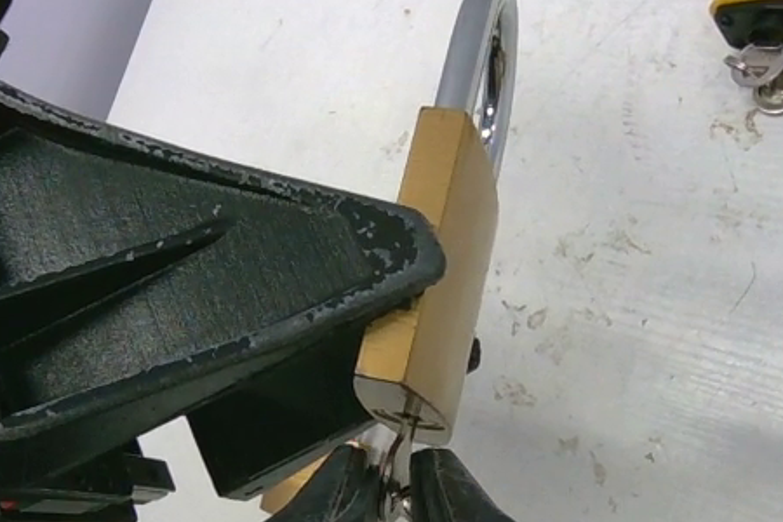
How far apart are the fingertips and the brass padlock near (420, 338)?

1.3 inches

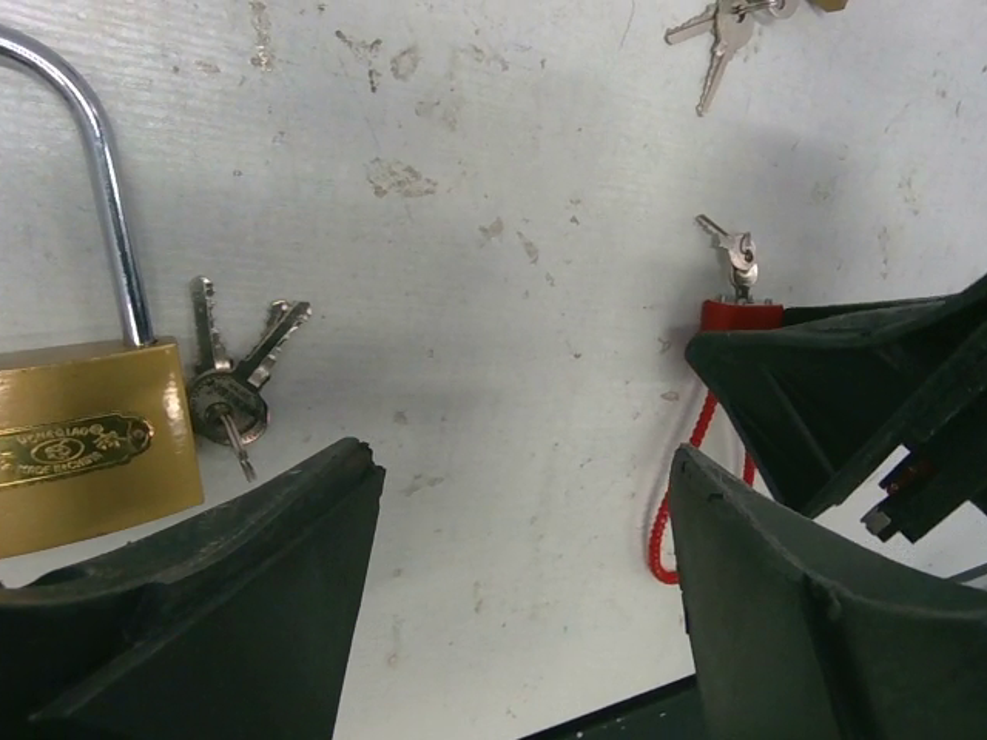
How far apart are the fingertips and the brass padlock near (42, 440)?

4.3 inches

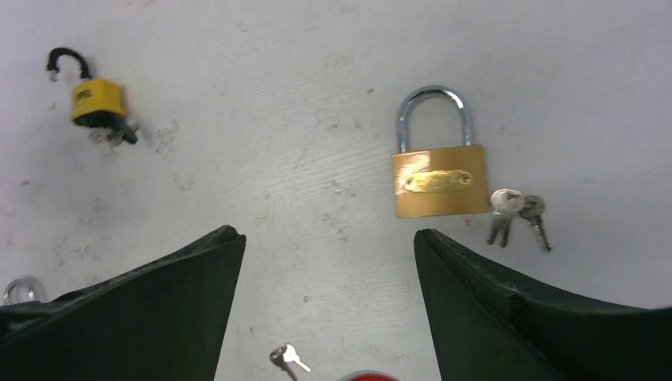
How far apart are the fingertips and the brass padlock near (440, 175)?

5.4 inches

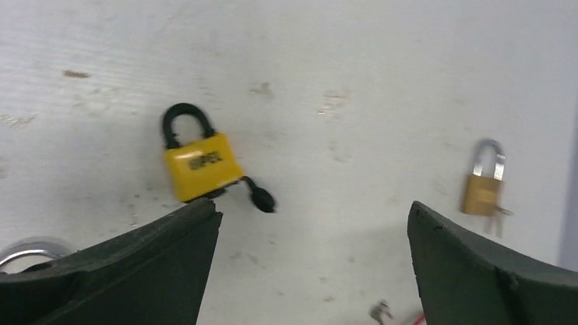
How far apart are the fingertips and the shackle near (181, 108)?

5.6 inches

